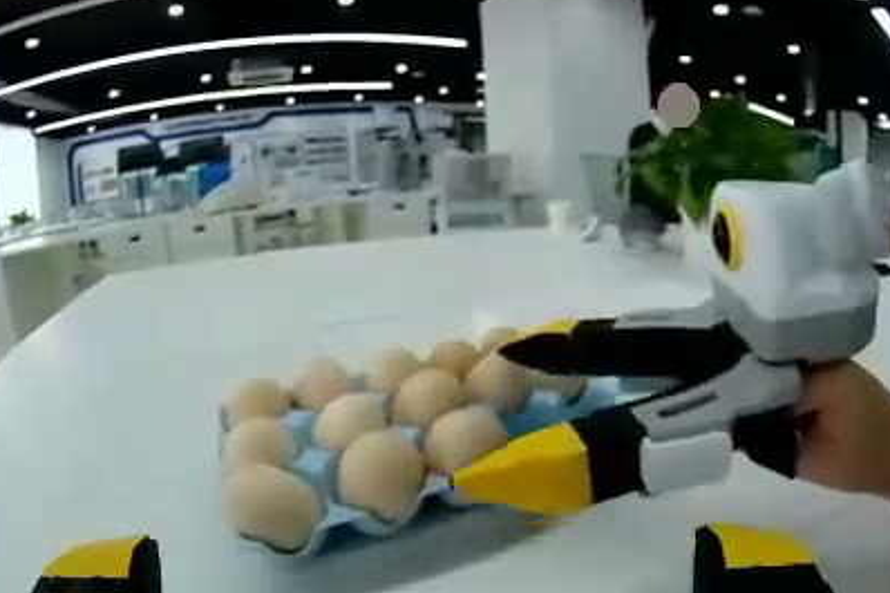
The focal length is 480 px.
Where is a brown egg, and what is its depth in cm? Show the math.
Location: (468, 435)
Edges: (424, 458), (497, 418)
Span in pixels = sqrt((497 - 424)^2 + (458 - 418)^2) = 83 px
Physical span ≈ 4.2 cm
Distance = focal length * physical span / span in pixels = 480 * 4.2 / 83 = 24.3 cm
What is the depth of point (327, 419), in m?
0.246
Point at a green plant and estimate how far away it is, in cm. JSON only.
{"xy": [730, 144], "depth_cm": 66.8}
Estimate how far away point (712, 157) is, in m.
0.683
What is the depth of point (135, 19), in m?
3.459
